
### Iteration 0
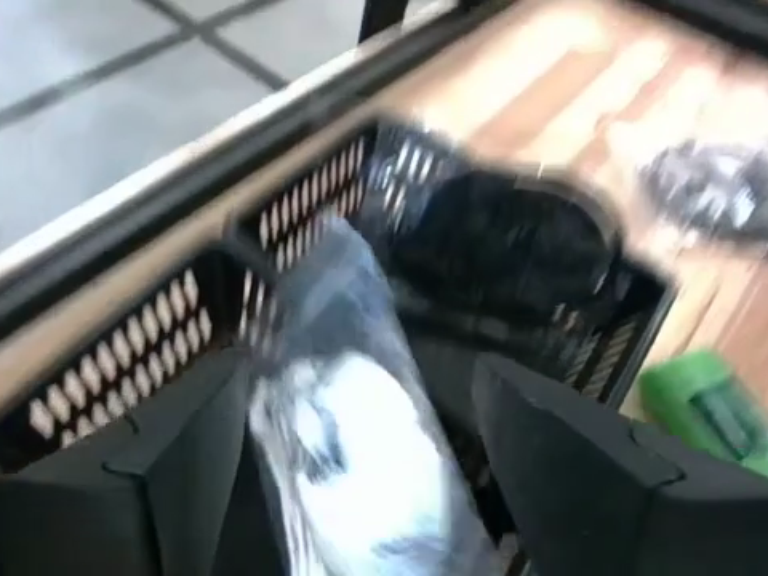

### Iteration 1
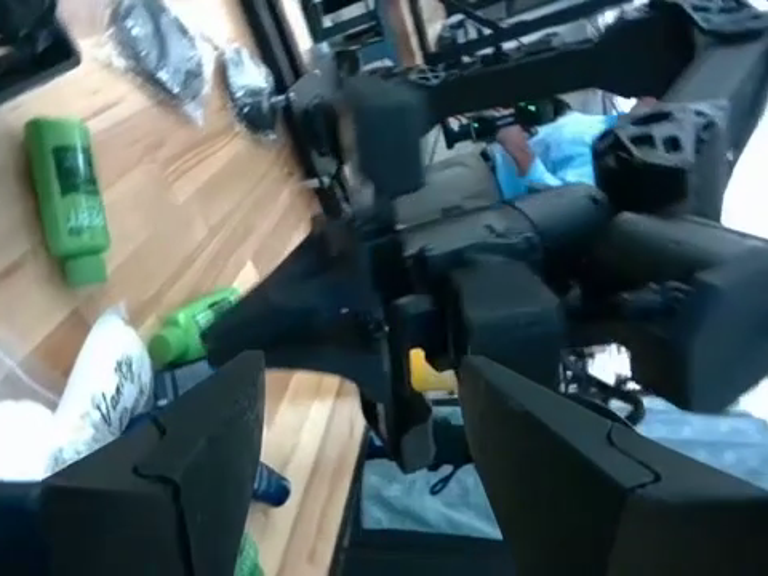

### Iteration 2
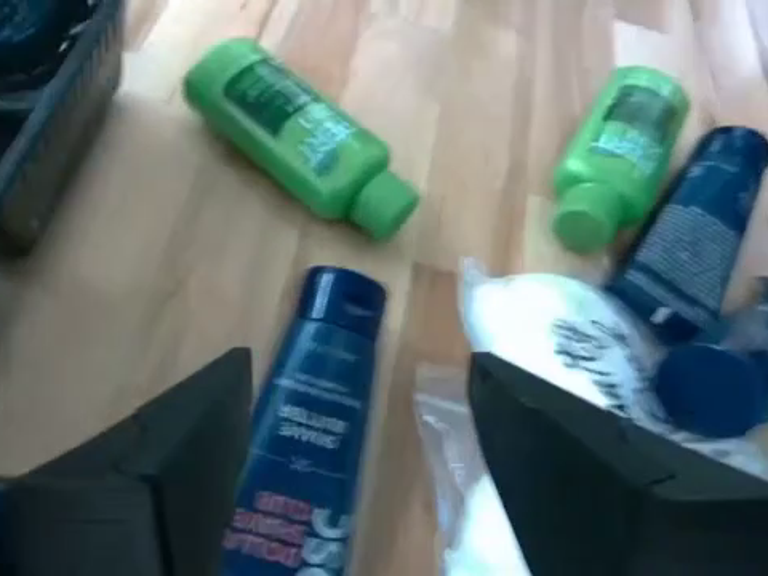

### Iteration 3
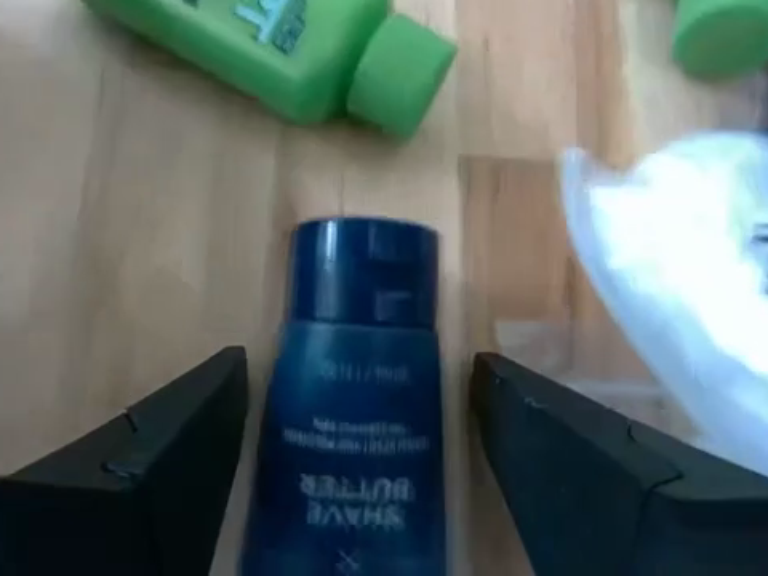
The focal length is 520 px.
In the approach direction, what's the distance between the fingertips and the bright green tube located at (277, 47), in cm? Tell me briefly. 2.2 centimeters or so.
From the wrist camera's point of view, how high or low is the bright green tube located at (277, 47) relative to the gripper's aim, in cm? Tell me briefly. Move 6.6 centimeters up.
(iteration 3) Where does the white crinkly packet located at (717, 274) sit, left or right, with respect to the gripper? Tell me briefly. From what I can see, right.
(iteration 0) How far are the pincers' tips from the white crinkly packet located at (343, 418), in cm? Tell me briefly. About 6.5 centimeters.
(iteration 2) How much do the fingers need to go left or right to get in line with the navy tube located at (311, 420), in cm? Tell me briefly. I'd say 1.1 centimeters left.
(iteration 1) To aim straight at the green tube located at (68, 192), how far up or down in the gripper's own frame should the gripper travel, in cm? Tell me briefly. Around 0.6 centimeters up, I think.
